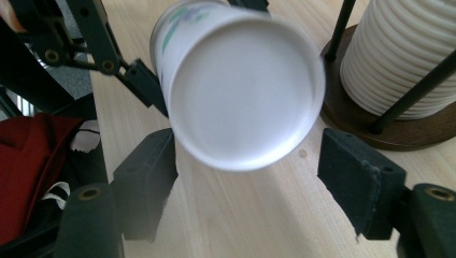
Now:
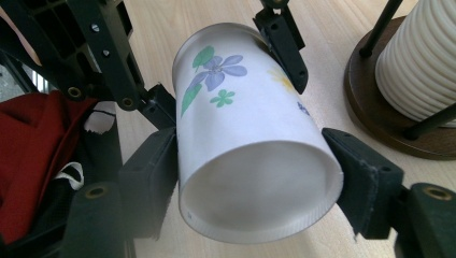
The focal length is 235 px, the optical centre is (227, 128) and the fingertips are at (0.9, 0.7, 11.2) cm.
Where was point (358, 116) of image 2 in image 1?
[329, 117]
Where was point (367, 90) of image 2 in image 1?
[334, 92]
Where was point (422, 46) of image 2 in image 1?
[377, 44]
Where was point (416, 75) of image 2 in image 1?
[374, 72]
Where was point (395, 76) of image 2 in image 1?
[357, 75]
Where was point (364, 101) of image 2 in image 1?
[332, 101]
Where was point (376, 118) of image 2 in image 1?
[344, 117]
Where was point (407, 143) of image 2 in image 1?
[373, 137]
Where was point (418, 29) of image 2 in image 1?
[372, 30]
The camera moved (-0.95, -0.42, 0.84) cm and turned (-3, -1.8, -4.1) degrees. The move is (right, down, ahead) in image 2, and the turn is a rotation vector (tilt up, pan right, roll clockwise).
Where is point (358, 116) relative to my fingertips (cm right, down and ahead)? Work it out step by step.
Same point in image 1: (329, 117)
Lens distortion: small
Corrected for the turn = (329, 117) rotated by (3, 1.8, 4.1) degrees = (339, 112)
Parallax in x = 339 - 358 = -19 px
Pixels from centre = 339 - 227 = 112 px
Depth = (focal length * move right - pixels from centre * move ahead) / parallax = (235 * (-0.95) - 112 * 0.84) / (-19) = (-223.25 - 94.08) / (-19) = -317.33 / (-19) = 16.7 cm
Right of the camera = (x - centre x) * depth / focal length = (358 - 227) * 16.7 / 235 = 9.3 cm
Down from the camera = (y - centre y) * depth / focal length = (116 - 128) * 16.7 / 235 = -0.9 cm
From the fingertips = (right, down, depth) - fingertips = (9.3, -0.9, 16.7) - (0.9, 0.7, 11.2) = (8.4, -1.6, 5.5) cm
Between the fingers? no
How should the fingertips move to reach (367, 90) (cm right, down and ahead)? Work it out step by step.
Same point in image 1: (334, 92)
Lens distortion: small
Corrected for the turn = (334, 92) rotated by (3, 1.8, 4.1) degrees = (347, 87)
Parallax in x = 347 - 367 = -20 px
Pixels from centre = 347 - 227 = 120 px
Depth = (focal length * move right - pixels from centre * move ahead) / parallax = (235 * (-0.95) - 120 * 0.84) / (-20) = (-223.25 - 100.8) / (-20) = -324.05 / (-20) = 16.2 cm
Right of the camera = (x - centre x) * depth / focal length = (367 - 227) * 16.2 / 235 = 9.7 cm
Down from the camera = (y - centre y) * depth / focal length = (90 - 128) * 16.2 / 235 = -2.6 cm
From the fingertips = (right, down, depth) - fingertips = (9.7, -2.6, 16.2) - (0.9, 0.7, 11.2) = (8.8, -3.3, 5.0) cm
Between the fingers? no
